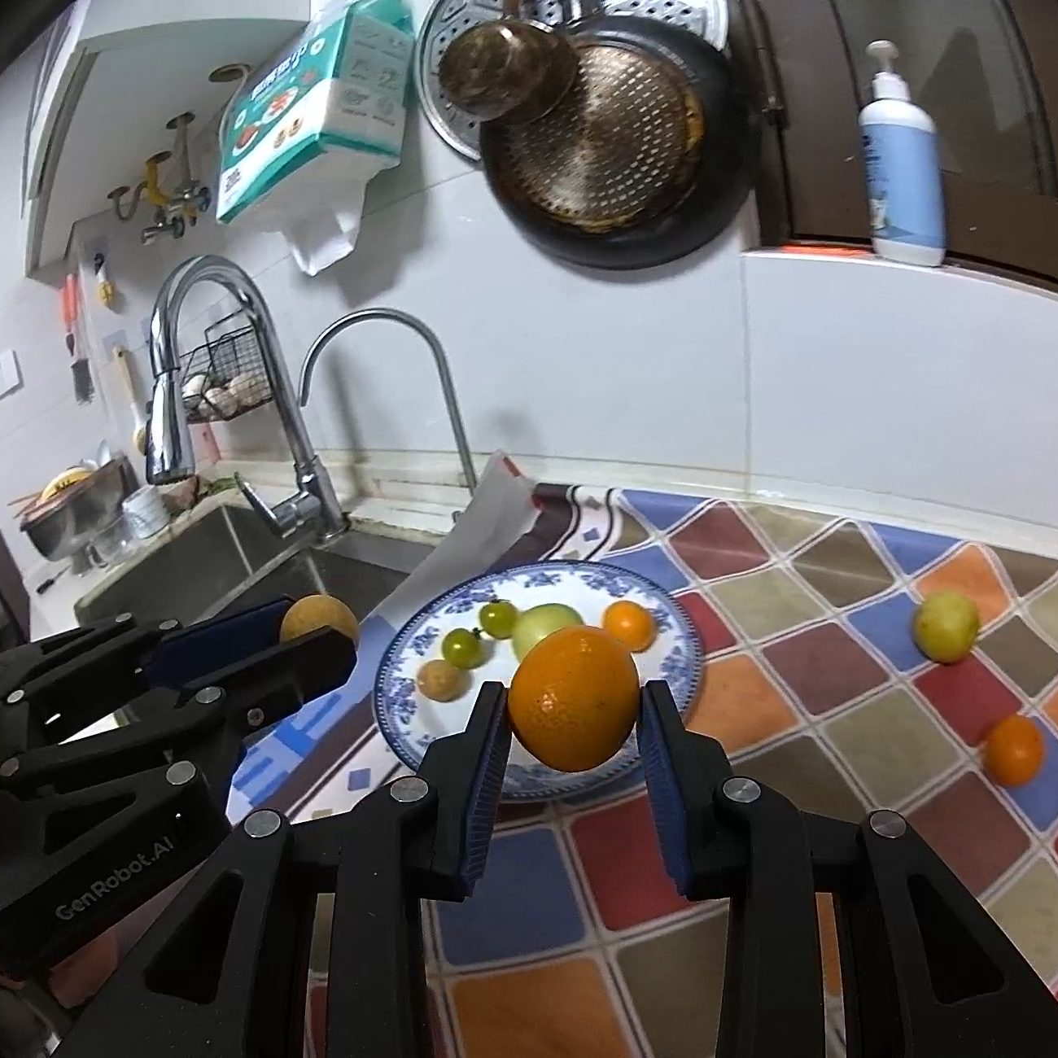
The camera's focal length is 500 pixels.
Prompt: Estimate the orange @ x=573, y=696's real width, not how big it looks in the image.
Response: 1.2 inches

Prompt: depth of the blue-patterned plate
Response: 11.5 inches

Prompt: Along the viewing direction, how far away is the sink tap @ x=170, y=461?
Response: 11.6 inches

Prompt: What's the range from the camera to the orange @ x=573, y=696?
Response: 4.2 inches

